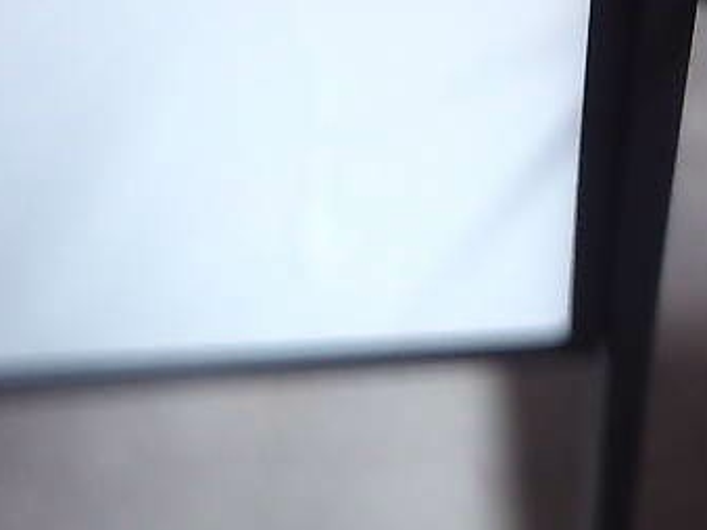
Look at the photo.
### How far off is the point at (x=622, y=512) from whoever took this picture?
51.7 cm from the camera.

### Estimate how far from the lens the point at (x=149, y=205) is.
42.4 cm, roughly.

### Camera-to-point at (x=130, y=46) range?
About 38.5 cm.

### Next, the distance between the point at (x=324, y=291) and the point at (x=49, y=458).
About 114.8 cm, straight-line.

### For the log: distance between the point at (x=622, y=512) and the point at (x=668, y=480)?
Roughly 85.5 cm.

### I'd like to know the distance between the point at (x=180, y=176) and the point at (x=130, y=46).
About 5.9 cm.

